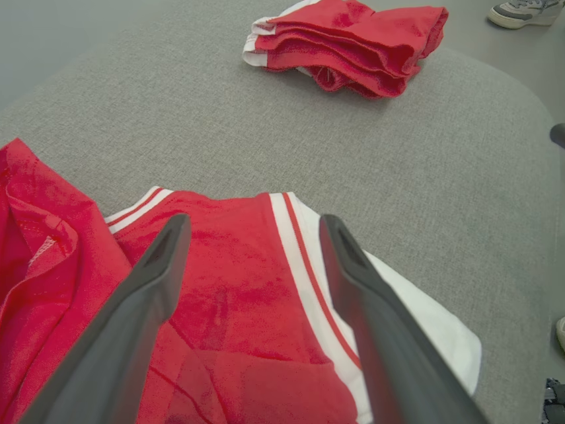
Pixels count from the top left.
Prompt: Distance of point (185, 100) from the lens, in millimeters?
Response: 281 millimeters from the camera.

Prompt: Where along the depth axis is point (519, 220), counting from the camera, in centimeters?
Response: I'd estimate 28.1 centimeters.

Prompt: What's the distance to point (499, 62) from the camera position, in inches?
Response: Looks like 42.0 inches.

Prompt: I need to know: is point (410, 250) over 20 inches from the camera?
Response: nope

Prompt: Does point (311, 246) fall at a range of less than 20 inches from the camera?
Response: yep

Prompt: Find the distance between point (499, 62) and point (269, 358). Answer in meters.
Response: I'd say 1.261 meters.

